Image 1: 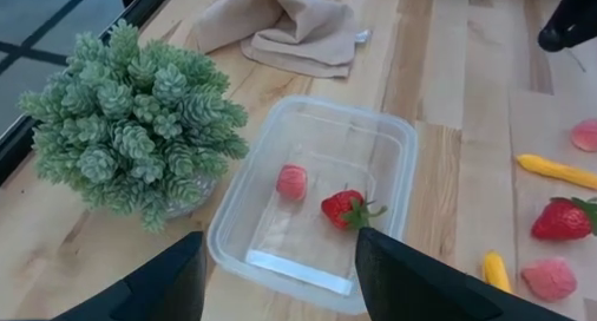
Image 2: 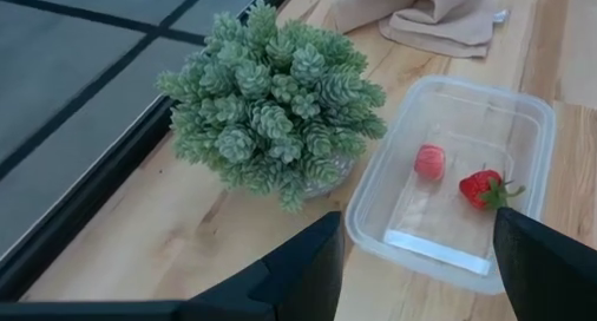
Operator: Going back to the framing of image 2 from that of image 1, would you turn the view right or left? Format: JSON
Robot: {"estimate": "left"}
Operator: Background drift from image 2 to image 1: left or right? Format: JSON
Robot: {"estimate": "left"}
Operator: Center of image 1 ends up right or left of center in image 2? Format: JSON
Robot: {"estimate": "right"}
